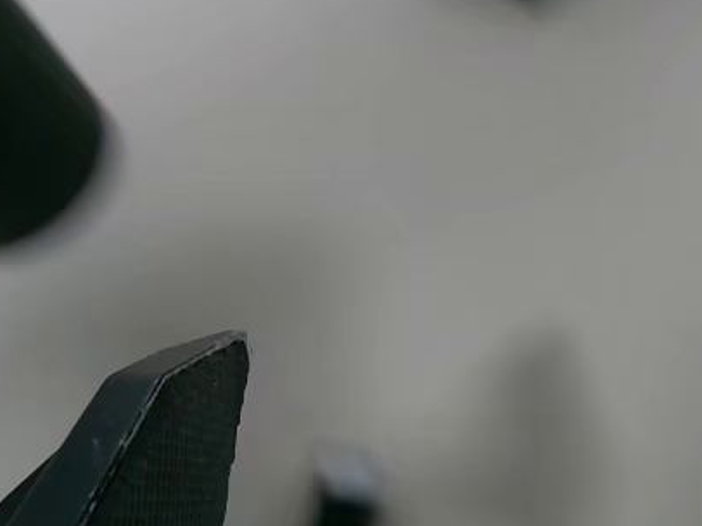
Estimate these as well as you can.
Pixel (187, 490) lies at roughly 7.8cm from the camera.
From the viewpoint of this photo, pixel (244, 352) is 10.1cm away.
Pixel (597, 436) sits 13.8cm from the camera.
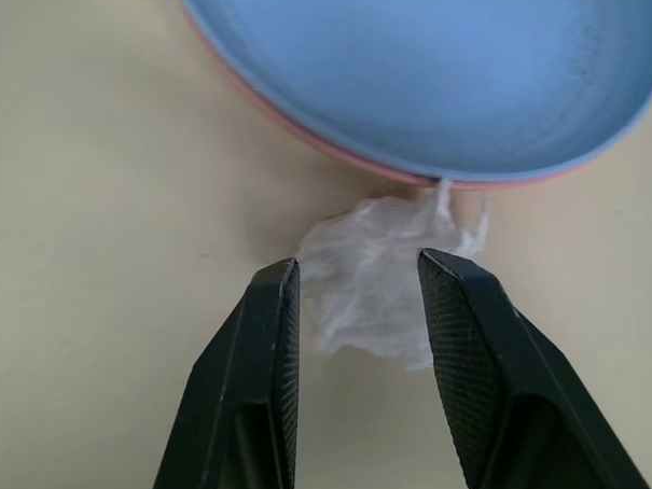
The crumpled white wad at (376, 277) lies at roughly 12.0cm from the camera.
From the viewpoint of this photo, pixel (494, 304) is 7.0cm away.
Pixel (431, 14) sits 18.0cm from the camera.
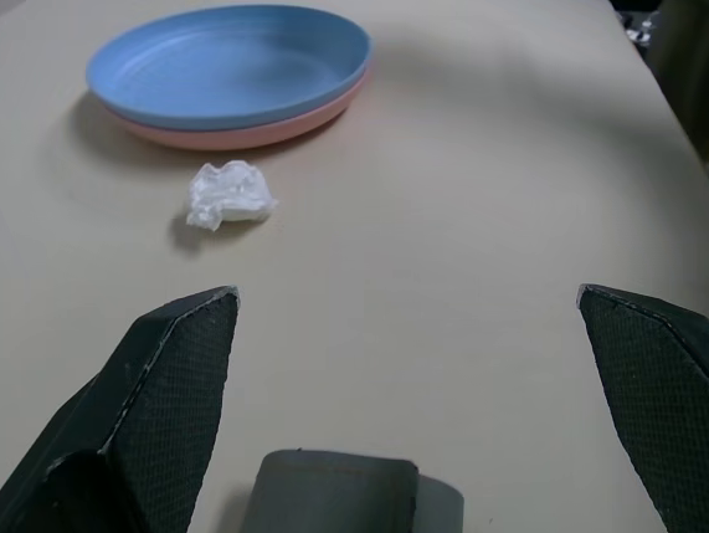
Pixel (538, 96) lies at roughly 37.1cm from the camera.
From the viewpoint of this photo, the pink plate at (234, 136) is 29.3cm away.
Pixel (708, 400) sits 6.3cm from the camera.
